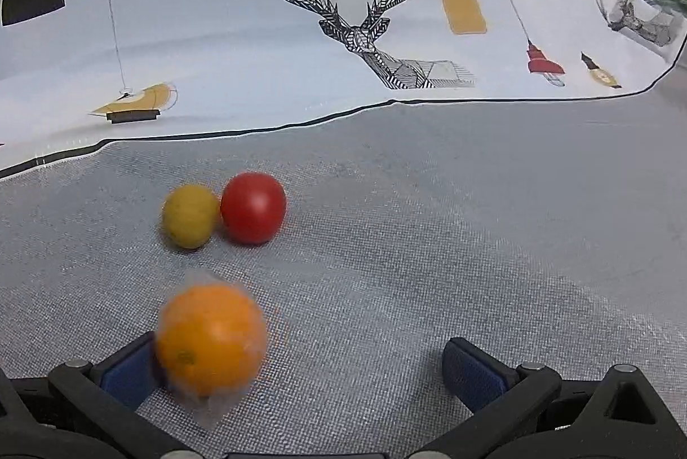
Edge to edge, the yellow-green fruit at x=190, y=216 spans 2.6 cm.
distance from the red fruit at x=252, y=208 to the yellow-green fruit at x=190, y=216 is roughly 2.7 cm
